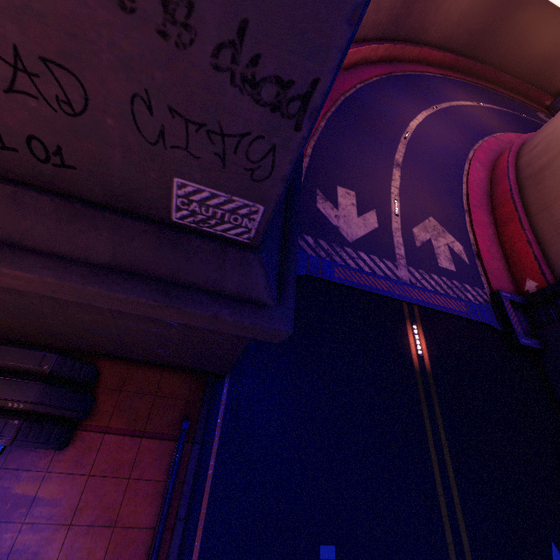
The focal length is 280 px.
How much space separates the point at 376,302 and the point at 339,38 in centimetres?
921

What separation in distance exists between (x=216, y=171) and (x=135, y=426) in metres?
5.71

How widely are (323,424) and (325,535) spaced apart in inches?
84.8

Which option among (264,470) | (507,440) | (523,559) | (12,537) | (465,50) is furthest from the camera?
(465,50)

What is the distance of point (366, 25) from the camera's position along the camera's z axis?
20453 millimetres

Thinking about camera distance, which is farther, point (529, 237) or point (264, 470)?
point (529, 237)

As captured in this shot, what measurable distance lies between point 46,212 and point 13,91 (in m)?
1.20

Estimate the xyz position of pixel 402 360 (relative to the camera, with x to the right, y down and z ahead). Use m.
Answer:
(4.01, 2.61, 9.14)

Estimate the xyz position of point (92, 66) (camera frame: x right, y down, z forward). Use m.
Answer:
(-1.29, -1.47, 1.93)

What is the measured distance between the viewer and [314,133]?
14.8 m

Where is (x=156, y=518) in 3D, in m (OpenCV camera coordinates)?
(-2.30, 4.42, 5.20)

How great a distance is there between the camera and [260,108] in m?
2.06

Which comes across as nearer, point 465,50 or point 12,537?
point 12,537

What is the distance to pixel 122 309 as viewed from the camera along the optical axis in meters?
3.45

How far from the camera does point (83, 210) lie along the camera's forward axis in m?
3.01

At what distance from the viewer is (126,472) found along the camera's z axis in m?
5.38

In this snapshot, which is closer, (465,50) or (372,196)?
(372,196)

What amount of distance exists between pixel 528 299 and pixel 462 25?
32509 mm

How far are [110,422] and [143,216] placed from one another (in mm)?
4825

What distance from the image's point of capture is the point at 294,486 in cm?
634

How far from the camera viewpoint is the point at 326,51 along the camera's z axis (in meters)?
1.75

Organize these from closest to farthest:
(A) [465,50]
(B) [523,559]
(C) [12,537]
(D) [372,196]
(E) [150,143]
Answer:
(E) [150,143]
(C) [12,537]
(B) [523,559]
(D) [372,196]
(A) [465,50]

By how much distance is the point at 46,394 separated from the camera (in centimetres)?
453
